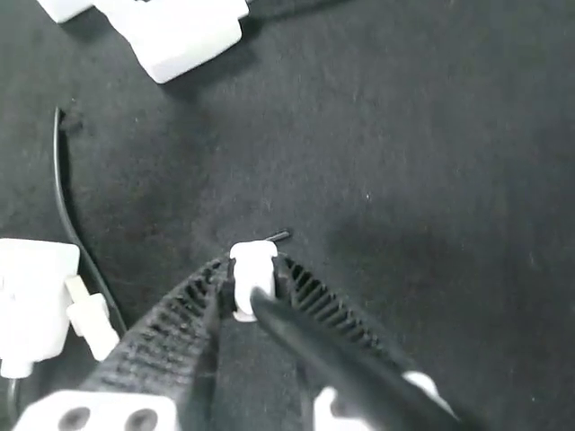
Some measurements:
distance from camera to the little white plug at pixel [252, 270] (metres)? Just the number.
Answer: 0.122
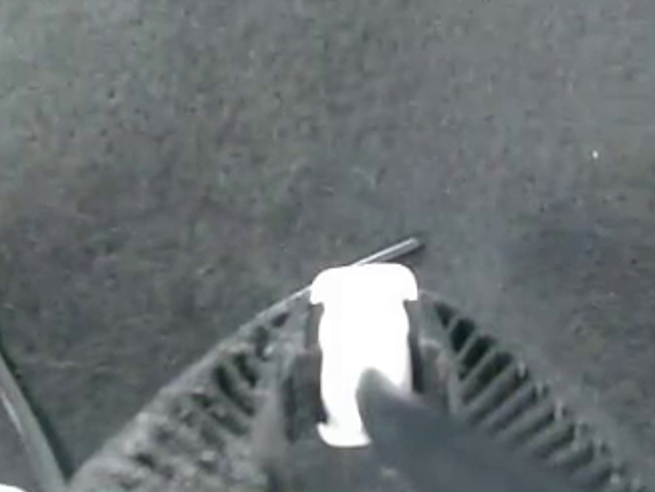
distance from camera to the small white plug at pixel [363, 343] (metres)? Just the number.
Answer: 0.122
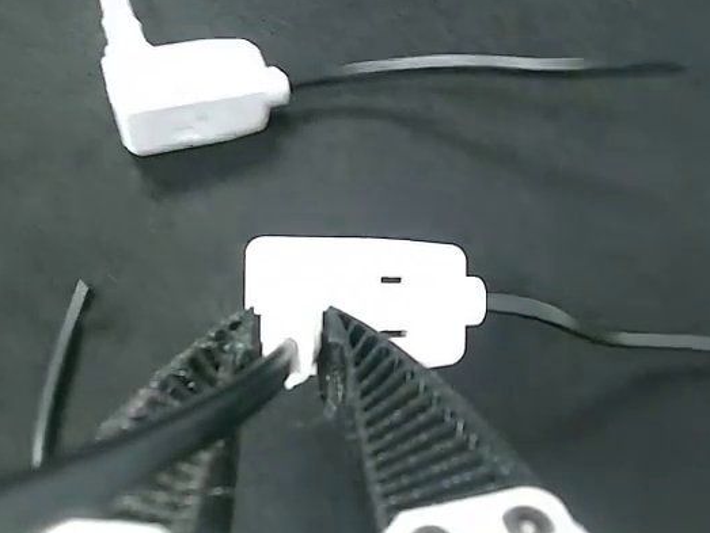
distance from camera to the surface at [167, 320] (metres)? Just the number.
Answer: 0.198
